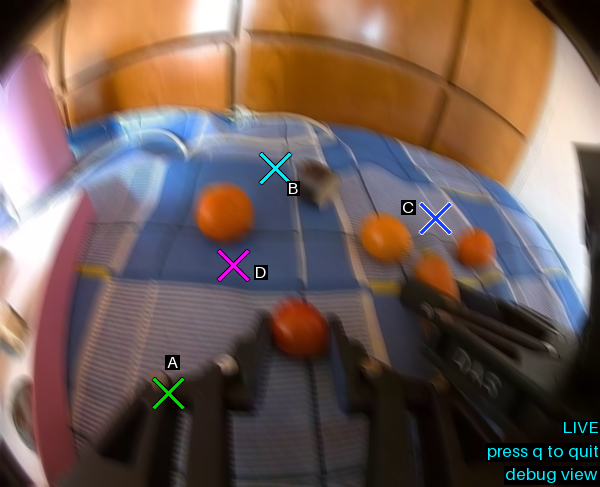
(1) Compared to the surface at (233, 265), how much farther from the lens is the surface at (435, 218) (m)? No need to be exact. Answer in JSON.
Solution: {"estimate_m": 0.07}
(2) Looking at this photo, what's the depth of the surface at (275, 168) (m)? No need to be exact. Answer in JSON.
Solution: {"estimate_m": 0.22}
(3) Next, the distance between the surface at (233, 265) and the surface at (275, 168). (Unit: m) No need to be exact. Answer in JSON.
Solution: {"estimate_m": 0.13}
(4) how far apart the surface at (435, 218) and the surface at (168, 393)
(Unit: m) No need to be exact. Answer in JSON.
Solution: {"estimate_m": 0.27}
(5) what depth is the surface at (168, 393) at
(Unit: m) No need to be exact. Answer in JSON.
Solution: {"estimate_m": 0.06}
